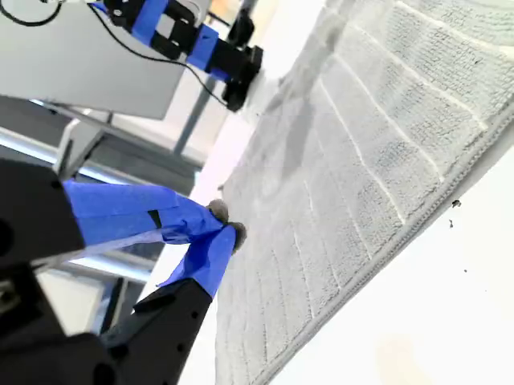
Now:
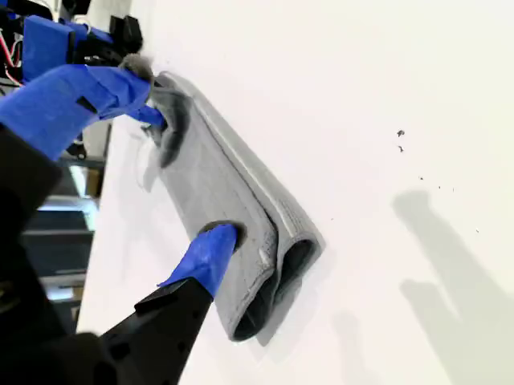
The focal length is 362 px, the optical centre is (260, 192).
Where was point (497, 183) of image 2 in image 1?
out of view
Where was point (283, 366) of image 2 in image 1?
out of view
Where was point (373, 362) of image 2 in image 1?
out of view
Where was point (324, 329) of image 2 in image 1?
out of view
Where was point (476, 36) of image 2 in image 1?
out of view
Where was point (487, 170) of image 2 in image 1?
out of view
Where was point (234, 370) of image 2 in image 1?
out of view
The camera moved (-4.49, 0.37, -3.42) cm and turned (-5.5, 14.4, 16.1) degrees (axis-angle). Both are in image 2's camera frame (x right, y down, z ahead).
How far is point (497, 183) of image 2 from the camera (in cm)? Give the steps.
Same point in image 1: out of view, so can't triangulate
Depth ≈ 16.5 cm
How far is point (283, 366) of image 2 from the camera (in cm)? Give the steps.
Same point in image 1: out of view, so can't triangulate
Depth ≈ 27.4 cm
